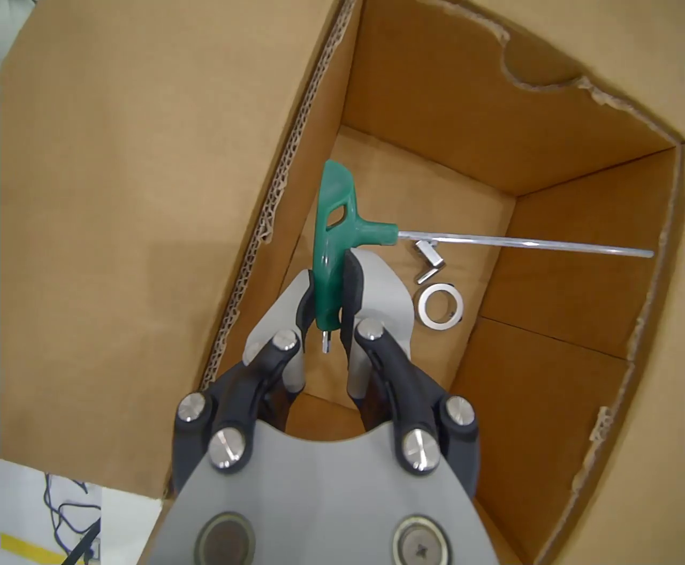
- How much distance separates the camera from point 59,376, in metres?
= 0.112
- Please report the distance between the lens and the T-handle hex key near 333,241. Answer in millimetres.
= 123
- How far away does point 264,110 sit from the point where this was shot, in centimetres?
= 11.6
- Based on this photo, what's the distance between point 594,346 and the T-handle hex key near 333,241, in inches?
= 7.8
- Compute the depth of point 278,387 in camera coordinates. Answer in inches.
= 3.2
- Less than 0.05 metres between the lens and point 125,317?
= No
